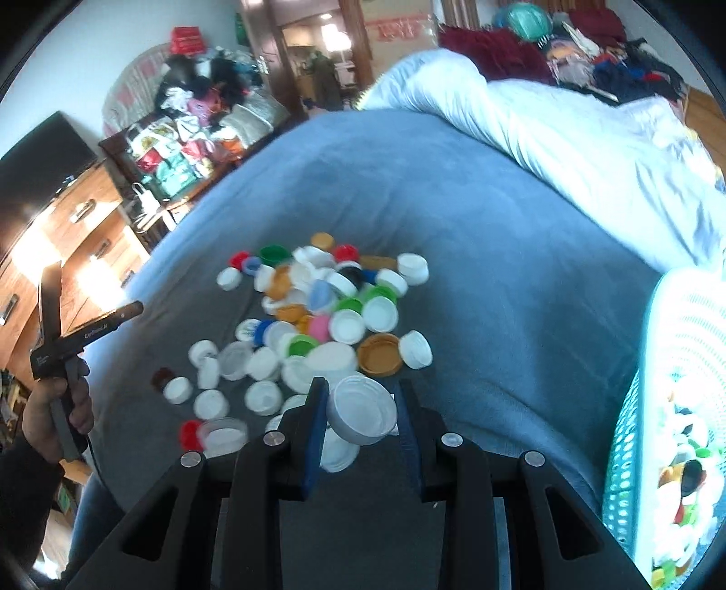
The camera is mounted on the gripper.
am i right that the point at (350, 415) is further from camera than the point at (195, 194)
Write 1 for yes and 0 for no.
0
Taking 9cm as the threshold, is the point at (473, 464) beyond it from the camera? Write 1 for yes and 0 for no.
0
Estimate depth: the point at (426, 452). Report lengths in cm. No need to be exact. Reply in plain English.
The distance between the lens and the point at (426, 452) is 7cm.
